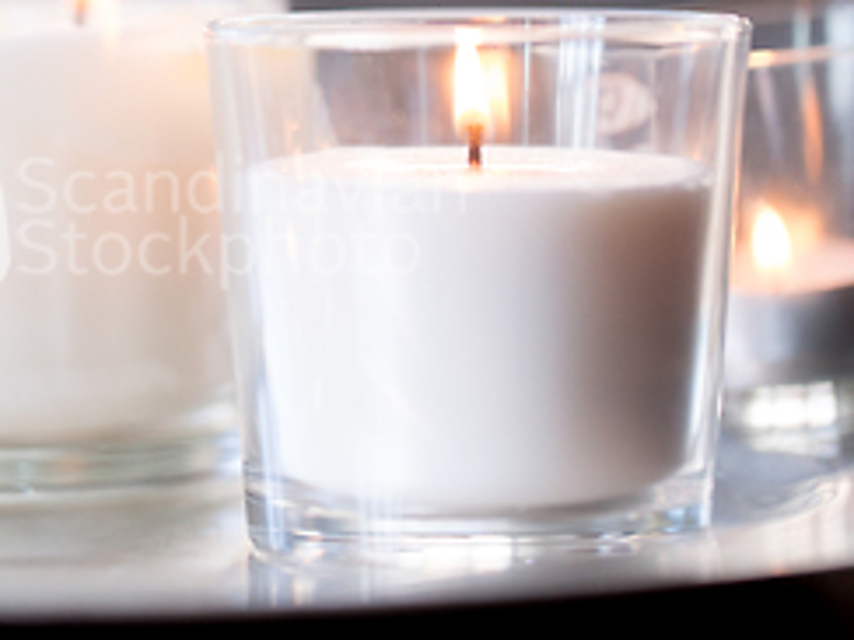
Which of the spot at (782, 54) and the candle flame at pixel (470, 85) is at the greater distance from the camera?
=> spot at (782, 54)
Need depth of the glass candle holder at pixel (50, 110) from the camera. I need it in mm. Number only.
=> 525
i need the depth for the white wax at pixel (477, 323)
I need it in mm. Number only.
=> 470
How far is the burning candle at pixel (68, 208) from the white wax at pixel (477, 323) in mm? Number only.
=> 83
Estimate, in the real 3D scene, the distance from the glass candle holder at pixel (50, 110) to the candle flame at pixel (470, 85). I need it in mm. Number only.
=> 80
